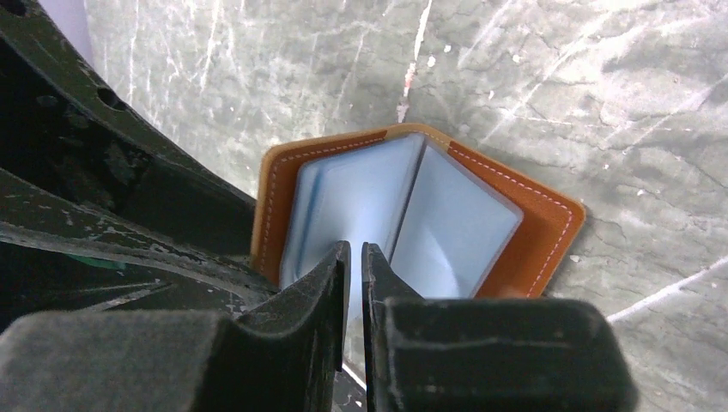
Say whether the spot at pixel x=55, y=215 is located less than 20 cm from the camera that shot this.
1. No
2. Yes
2
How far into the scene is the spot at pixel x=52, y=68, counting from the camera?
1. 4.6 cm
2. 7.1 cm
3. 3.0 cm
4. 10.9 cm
4
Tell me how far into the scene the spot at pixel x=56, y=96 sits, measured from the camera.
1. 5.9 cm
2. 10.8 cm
2
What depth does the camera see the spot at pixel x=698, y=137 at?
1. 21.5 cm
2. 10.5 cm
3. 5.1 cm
2
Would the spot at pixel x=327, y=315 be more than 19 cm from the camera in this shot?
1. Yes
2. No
2
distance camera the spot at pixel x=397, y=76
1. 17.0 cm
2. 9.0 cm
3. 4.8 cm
1
